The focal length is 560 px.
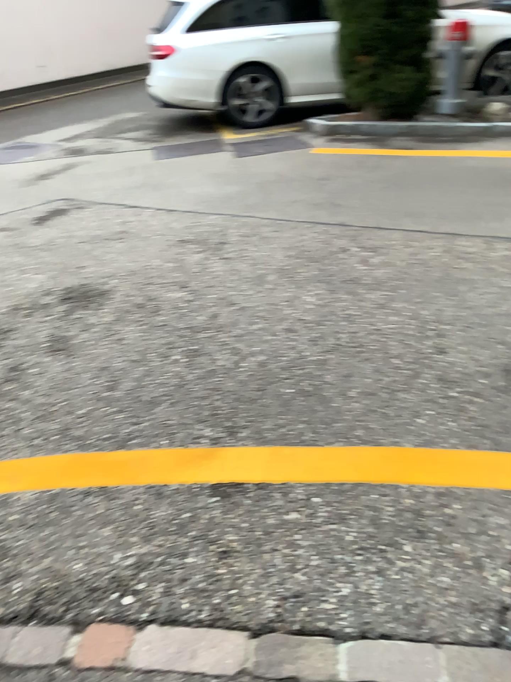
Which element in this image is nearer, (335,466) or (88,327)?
(335,466)

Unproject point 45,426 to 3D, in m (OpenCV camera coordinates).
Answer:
(-0.78, 0.35, 2.10)

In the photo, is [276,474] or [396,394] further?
[396,394]

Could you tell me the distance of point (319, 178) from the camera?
173 inches

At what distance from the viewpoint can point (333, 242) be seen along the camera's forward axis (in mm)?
3283

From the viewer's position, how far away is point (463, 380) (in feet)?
6.82

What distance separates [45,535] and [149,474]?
0.35m

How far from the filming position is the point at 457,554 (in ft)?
4.84

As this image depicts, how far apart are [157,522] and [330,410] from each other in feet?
2.36

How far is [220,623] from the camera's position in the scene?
137 cm

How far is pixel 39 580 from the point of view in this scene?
1529mm

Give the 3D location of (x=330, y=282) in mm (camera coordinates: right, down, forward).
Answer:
(384, -259, 2852)

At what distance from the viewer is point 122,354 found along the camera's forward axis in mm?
2477

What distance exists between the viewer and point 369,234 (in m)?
3.32

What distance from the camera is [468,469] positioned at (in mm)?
1720

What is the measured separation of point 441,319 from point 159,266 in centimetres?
162

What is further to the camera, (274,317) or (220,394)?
(274,317)

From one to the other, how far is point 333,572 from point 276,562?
6.0 inches

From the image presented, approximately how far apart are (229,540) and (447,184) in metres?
3.25

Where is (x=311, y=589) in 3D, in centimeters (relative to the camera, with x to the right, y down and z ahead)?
(15, 65, 143)

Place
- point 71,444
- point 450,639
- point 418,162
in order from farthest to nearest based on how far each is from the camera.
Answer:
point 418,162 > point 71,444 > point 450,639

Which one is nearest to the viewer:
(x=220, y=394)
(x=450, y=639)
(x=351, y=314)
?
(x=450, y=639)

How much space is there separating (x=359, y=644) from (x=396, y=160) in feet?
13.4
